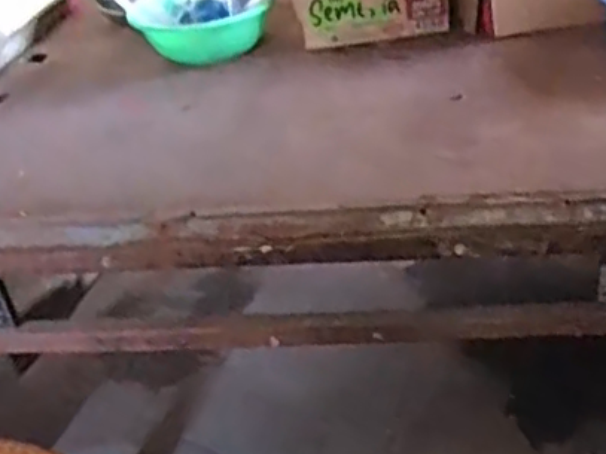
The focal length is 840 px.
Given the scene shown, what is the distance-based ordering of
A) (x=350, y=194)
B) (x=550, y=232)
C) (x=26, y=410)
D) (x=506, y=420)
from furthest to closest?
(x=26, y=410)
(x=506, y=420)
(x=350, y=194)
(x=550, y=232)

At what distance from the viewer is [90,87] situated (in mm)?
1384

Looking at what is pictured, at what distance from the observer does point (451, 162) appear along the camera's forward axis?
3.640ft

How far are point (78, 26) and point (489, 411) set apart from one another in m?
0.991

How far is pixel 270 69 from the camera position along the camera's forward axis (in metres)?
1.416

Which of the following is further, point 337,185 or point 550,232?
point 337,185

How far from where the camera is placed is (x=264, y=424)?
1.377 m

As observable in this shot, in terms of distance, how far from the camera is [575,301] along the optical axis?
3.057 feet

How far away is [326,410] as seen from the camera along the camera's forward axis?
1.375 metres

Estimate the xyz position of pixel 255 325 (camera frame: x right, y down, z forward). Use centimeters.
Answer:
(-5.4, 11.7, 101.9)

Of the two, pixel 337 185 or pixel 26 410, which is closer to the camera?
pixel 337 185

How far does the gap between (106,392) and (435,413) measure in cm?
52.0

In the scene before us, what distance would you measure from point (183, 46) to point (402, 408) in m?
0.680

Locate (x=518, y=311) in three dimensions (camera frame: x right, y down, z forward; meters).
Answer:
(0.253, 0.100, 0.958)

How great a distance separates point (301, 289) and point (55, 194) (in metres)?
0.571

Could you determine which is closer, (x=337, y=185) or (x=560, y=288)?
(x=560, y=288)

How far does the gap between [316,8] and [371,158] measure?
1.159 feet

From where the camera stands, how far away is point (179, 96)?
1.326m

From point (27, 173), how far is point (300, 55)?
490 millimetres

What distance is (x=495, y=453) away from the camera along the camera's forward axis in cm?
125.5

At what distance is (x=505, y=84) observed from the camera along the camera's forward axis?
123.0 centimetres

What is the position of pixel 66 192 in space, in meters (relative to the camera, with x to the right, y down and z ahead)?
(-0.304, -0.045, 1.168)

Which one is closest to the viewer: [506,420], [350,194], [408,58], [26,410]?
[350,194]
